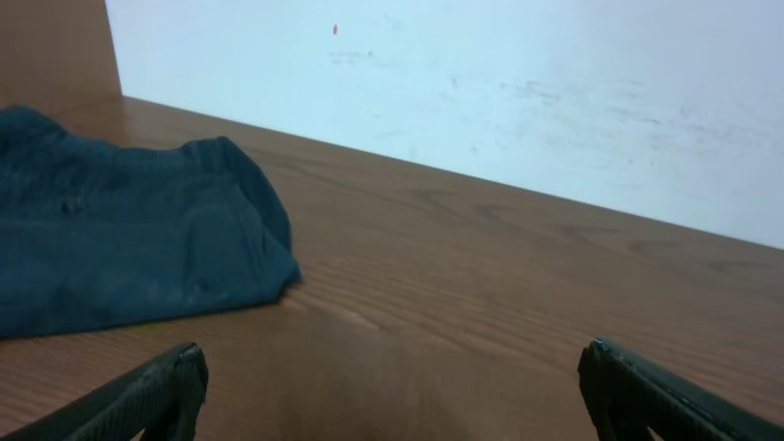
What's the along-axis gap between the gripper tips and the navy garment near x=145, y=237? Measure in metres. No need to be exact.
about 0.21 metres
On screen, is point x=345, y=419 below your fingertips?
yes
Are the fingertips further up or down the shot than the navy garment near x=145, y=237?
down
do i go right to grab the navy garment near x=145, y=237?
no
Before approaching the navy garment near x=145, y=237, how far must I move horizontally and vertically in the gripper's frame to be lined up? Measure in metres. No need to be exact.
left 0.20 metres, down 0.08 metres
